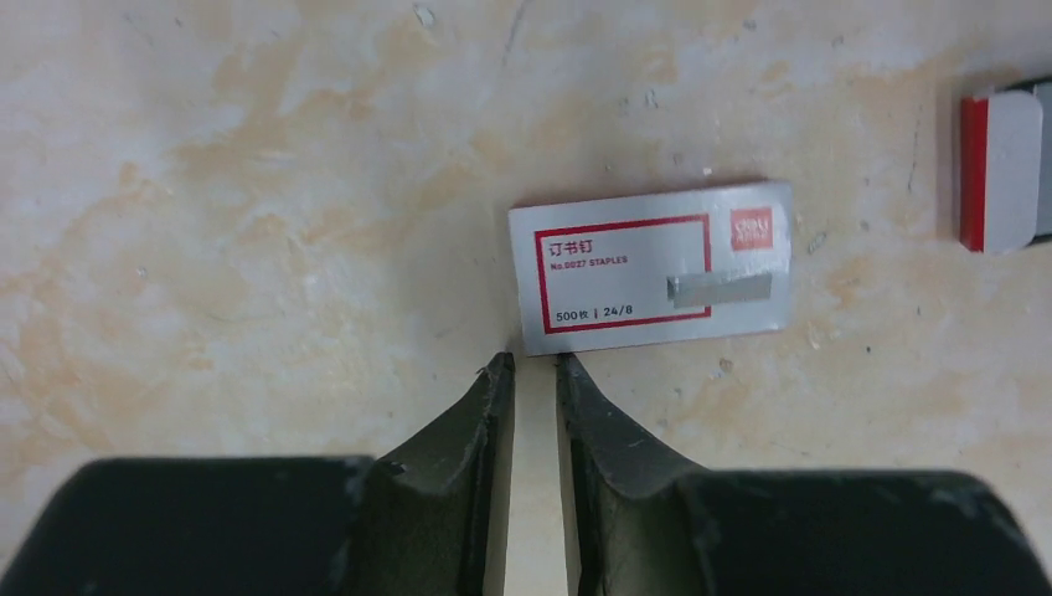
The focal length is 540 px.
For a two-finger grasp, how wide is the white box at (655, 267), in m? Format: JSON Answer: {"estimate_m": 0.038}
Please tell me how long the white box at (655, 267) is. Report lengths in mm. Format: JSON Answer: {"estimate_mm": 69}
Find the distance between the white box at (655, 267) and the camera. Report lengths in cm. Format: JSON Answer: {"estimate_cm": 13.4}
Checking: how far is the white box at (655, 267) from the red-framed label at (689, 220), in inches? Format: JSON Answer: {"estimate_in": 0.6}
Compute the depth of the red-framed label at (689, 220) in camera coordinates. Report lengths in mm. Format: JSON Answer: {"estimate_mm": 131}
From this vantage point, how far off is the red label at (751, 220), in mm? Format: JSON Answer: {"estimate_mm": 130}
